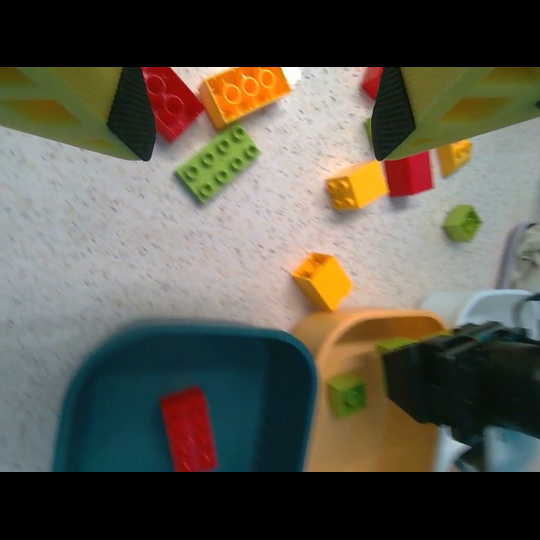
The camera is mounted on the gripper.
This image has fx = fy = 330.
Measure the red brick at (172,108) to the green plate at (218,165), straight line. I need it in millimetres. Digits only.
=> 49
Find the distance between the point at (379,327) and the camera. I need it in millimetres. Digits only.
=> 355
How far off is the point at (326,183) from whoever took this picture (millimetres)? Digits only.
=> 306
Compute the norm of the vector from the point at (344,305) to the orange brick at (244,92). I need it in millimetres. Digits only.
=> 214
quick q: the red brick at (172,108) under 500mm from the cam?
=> yes
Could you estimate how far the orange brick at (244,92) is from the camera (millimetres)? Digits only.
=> 240
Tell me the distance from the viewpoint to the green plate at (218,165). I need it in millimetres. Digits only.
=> 249
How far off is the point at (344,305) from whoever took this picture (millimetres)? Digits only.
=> 335
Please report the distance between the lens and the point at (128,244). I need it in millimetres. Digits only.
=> 236
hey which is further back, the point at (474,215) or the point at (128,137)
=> point at (474,215)
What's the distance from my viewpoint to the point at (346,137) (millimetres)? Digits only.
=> 312
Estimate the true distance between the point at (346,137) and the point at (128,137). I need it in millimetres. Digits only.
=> 274
